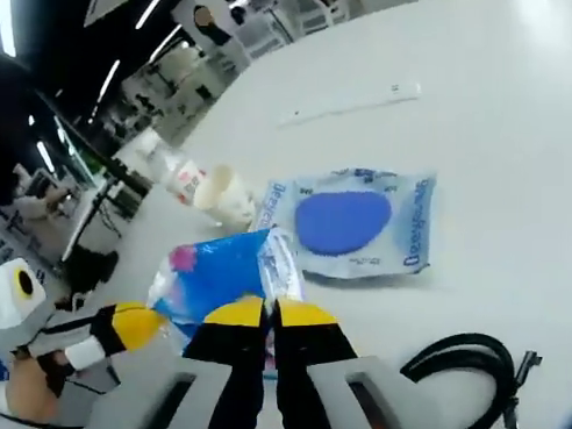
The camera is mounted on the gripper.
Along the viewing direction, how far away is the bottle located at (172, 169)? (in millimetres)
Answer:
312 millimetres
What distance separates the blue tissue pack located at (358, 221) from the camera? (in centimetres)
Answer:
22.6 centimetres
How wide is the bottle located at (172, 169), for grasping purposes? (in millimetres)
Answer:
57 millimetres
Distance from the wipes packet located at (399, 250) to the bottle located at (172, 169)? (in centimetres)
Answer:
28.0 centimetres
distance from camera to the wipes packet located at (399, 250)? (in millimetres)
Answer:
180 millimetres
